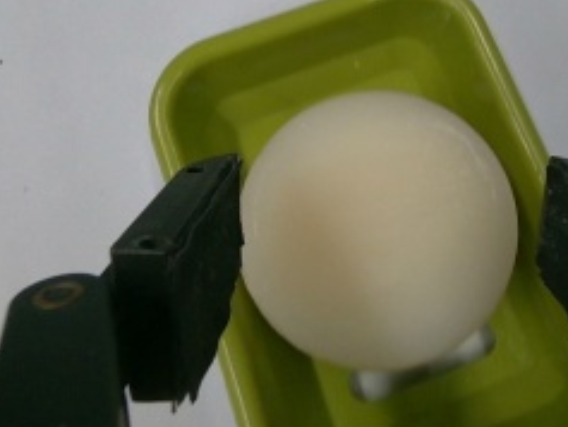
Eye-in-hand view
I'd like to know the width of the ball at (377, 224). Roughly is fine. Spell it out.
Seven centimetres
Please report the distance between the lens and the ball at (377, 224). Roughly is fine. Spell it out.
Eleven centimetres
